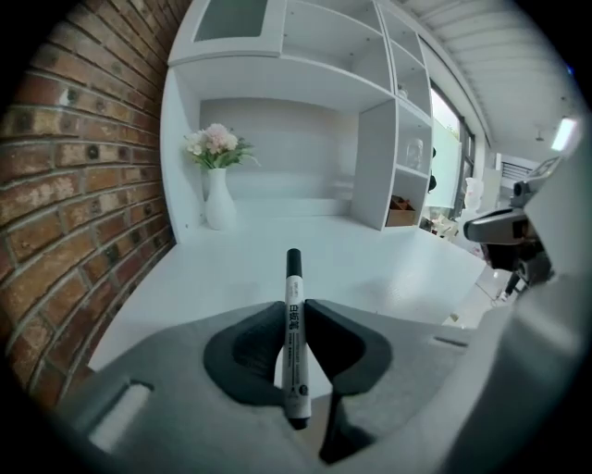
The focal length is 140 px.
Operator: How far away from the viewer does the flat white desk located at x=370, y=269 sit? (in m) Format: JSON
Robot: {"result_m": 0.276}
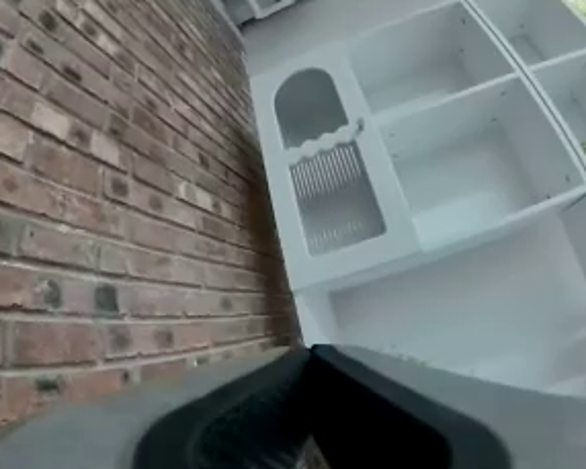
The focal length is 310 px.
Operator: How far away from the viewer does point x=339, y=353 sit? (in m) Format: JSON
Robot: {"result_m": 0.101}
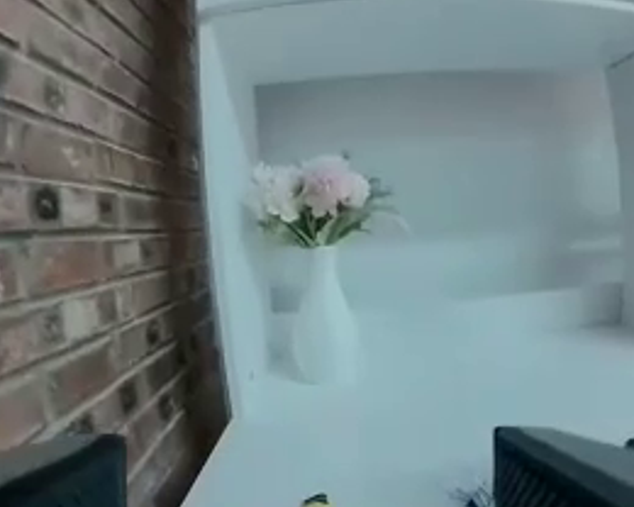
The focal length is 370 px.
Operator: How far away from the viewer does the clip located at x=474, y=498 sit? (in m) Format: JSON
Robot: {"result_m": 0.246}
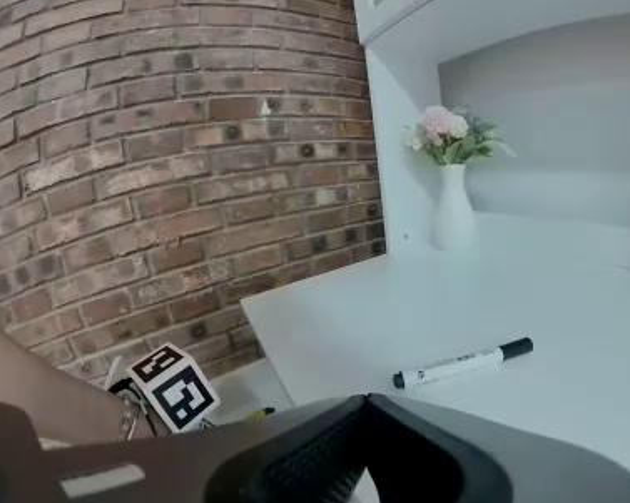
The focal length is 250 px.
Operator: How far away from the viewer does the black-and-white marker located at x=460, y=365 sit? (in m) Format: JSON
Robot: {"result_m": 0.188}
